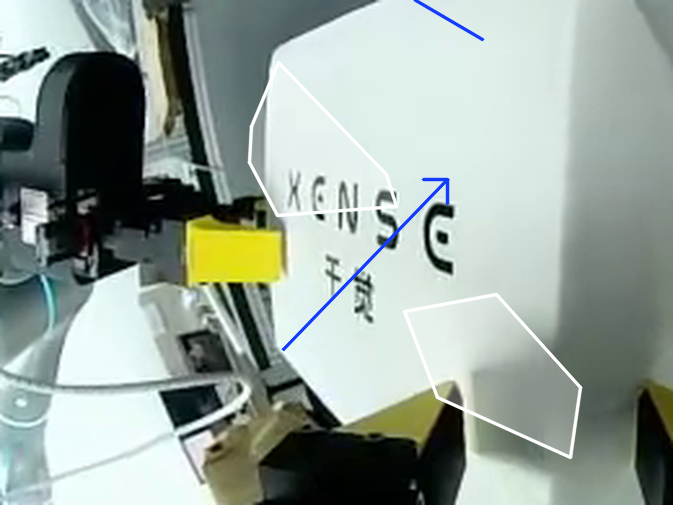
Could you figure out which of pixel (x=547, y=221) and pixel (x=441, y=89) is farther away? pixel (x=441, y=89)
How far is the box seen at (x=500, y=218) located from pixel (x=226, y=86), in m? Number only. 0.535
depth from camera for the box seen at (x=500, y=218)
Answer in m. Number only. 0.097
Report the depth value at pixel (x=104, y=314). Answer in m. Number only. 3.162
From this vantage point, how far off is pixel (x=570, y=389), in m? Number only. 0.090
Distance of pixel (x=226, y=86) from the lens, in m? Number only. 0.579
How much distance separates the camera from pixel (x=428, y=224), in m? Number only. 0.123
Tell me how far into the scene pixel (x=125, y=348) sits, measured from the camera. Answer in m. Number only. 3.251
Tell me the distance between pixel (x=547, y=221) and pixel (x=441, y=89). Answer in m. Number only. 0.042
